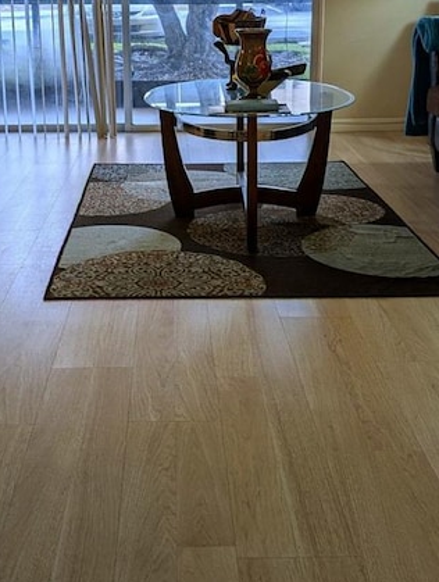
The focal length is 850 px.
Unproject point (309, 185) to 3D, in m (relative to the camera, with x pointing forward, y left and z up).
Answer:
(3.58, -0.38, 0.45)

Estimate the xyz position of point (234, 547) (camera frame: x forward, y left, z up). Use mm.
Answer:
(1687, -27, -485)

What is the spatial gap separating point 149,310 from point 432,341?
2.88 ft

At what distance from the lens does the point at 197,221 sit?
358cm

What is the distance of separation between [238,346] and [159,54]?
3.40 metres

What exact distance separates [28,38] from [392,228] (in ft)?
9.38

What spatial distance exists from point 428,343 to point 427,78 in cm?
277

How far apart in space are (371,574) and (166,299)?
1.37m

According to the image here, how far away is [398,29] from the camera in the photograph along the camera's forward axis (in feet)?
17.5

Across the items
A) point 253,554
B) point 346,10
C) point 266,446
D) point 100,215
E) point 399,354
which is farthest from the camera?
point 346,10

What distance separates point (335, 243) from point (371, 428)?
1.35m

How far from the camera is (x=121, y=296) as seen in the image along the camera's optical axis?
2842 millimetres

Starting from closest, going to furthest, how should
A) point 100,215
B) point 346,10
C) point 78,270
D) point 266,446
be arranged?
1. point 266,446
2. point 78,270
3. point 100,215
4. point 346,10

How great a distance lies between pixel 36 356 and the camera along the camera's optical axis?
8.00ft

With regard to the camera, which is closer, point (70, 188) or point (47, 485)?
point (47, 485)

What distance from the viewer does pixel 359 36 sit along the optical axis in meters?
5.31

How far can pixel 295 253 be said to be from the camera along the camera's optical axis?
3221 mm

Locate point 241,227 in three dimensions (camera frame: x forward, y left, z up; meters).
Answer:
(3.51, -0.09, 0.27)

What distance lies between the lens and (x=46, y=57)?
522 centimetres

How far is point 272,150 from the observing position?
4.94m

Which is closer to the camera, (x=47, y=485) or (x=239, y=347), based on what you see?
(x=47, y=485)

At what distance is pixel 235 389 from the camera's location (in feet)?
7.43

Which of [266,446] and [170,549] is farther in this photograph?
[266,446]
